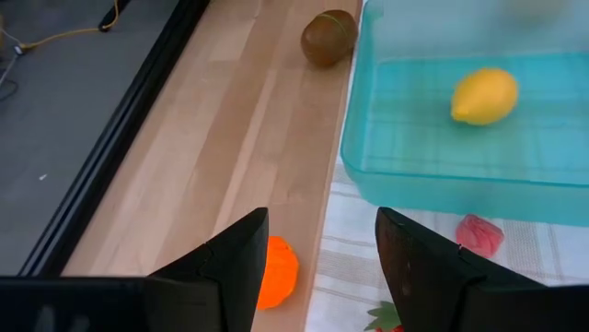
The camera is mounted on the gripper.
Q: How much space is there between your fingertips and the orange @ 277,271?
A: Roughly 10.9cm.
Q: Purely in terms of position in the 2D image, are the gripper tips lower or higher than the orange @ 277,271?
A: Higher.
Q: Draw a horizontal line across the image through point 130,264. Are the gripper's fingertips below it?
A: No.
